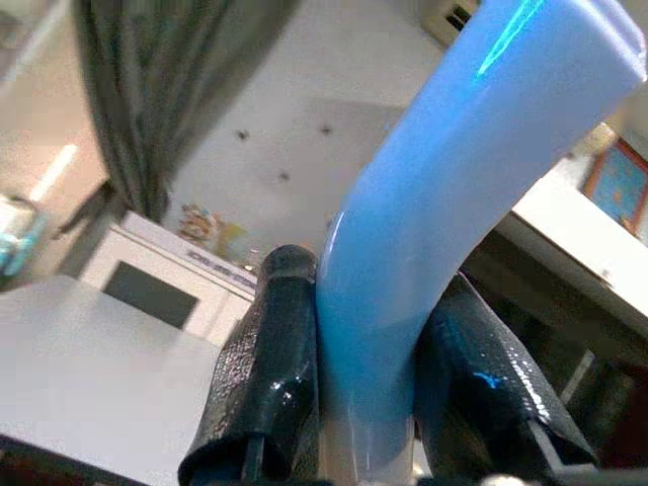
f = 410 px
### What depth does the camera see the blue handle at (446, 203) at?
6.0 centimetres

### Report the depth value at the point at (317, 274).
7.3 centimetres

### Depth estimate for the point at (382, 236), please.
6.2 centimetres

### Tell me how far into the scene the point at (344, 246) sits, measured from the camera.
6.6 centimetres

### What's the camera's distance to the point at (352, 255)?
6.4 centimetres

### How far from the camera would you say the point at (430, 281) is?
6.4 centimetres

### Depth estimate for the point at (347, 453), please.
7.7 centimetres

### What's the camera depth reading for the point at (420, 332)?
6.8 centimetres

